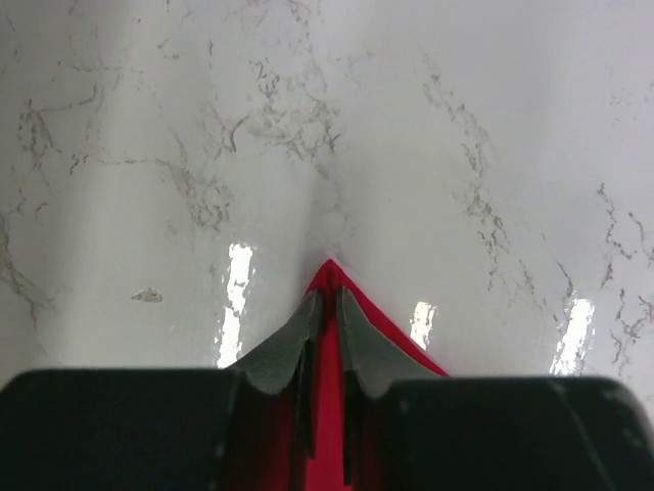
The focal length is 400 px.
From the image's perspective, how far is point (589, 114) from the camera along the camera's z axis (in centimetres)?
14.6

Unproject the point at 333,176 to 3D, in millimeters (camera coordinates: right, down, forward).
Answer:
(0, -26, 149)

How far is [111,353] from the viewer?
0.518 ft

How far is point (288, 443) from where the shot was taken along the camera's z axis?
0.212ft

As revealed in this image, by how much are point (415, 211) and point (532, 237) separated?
0.154ft

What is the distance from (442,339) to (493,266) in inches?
1.36

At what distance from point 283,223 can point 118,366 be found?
88mm

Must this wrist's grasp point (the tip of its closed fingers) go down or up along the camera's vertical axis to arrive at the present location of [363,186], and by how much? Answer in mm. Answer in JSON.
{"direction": "up", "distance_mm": 41}

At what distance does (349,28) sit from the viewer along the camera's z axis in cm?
14.1

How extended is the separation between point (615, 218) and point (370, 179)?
9.6cm

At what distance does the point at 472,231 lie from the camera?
0.15 metres

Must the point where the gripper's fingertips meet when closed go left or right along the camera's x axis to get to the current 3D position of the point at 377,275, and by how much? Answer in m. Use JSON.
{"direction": "right", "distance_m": 0.019}

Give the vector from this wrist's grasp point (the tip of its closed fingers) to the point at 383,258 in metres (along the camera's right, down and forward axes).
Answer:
(0.021, -0.014, 0.004)

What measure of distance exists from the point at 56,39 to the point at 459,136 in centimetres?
14.8

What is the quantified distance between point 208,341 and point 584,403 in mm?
145

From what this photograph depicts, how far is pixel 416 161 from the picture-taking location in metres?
0.15

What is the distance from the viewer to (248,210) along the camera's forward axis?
150 mm

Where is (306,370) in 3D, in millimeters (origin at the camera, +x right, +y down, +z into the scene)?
(-6, 30, 96)

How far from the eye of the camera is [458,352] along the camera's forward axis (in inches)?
6.29

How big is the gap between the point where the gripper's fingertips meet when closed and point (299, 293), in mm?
13

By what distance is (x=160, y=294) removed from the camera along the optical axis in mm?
154

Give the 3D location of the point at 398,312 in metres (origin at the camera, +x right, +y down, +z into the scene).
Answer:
(0.025, 0.026, 0.157)
